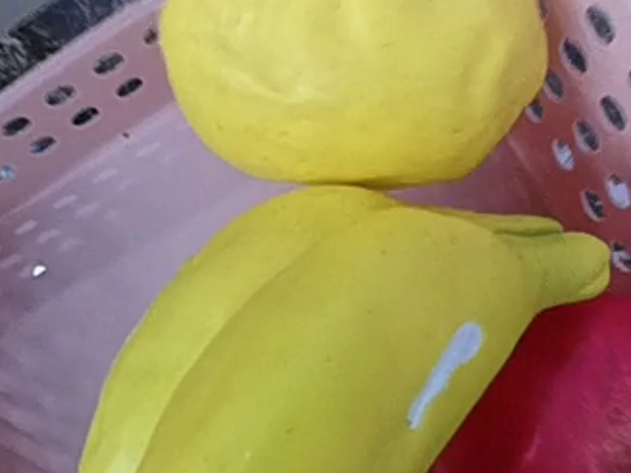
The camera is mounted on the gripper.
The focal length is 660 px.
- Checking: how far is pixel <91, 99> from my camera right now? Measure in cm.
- Roughly 16.7 cm
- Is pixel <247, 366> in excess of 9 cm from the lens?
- No
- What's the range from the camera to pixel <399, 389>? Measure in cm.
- Roughly 7.6 cm
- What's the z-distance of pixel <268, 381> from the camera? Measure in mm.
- Roughly 71 mm
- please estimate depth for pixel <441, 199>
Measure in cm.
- Roughly 18.7 cm
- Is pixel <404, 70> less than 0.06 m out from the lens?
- No
